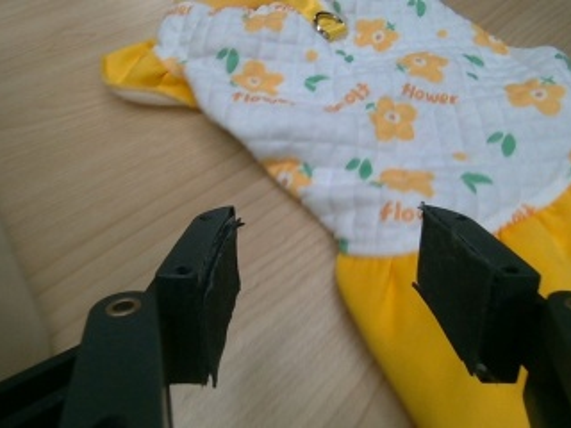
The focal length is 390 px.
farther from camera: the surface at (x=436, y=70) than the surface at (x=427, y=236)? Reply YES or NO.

YES

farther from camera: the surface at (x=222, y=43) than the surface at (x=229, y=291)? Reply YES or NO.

YES

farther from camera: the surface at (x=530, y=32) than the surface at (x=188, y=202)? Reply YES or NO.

YES

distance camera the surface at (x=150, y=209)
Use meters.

0.178

